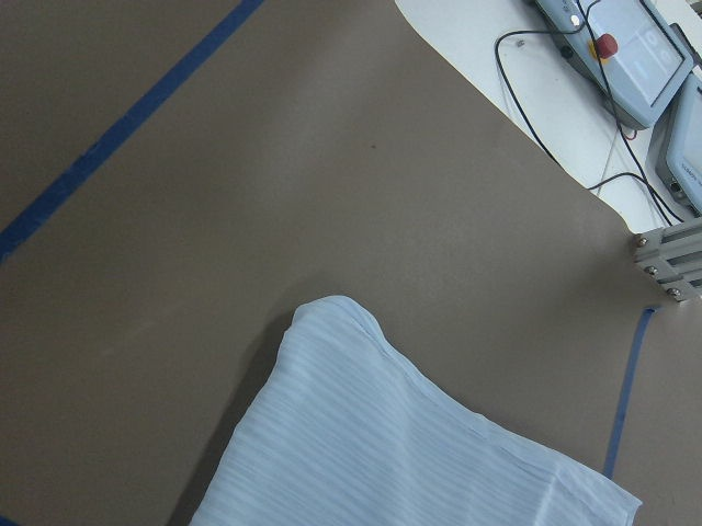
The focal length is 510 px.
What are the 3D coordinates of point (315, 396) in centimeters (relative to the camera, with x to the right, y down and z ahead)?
(-2.0, 7.2, 28.2)

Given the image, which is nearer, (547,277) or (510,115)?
(547,277)

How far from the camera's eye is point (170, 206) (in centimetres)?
27.5

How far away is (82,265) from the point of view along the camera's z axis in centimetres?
24.7

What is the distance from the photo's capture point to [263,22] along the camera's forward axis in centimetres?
33.5

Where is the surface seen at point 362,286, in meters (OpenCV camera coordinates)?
(0.007, 0.013, 0.318)

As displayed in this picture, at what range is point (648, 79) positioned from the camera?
703 mm

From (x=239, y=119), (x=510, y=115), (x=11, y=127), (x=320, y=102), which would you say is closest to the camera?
(x=11, y=127)

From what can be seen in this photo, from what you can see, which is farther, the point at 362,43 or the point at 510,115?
the point at 510,115

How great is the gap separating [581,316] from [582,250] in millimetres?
57

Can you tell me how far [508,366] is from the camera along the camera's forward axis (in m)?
0.355

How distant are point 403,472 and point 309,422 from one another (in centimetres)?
6.3

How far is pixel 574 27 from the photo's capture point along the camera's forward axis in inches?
25.32

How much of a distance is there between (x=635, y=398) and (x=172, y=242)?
36.9cm

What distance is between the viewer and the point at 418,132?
1.226 ft

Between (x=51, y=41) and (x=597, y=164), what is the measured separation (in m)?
0.602

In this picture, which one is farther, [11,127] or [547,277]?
[547,277]

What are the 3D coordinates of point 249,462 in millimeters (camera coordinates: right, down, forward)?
(-51, 98, 255)

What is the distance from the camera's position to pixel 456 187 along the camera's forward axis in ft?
1.237

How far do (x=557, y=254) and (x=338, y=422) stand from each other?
23.3cm

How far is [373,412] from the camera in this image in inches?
11.69

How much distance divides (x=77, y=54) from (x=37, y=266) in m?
0.119

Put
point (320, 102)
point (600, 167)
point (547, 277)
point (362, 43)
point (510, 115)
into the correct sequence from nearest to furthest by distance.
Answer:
point (320, 102) < point (362, 43) < point (547, 277) < point (510, 115) < point (600, 167)
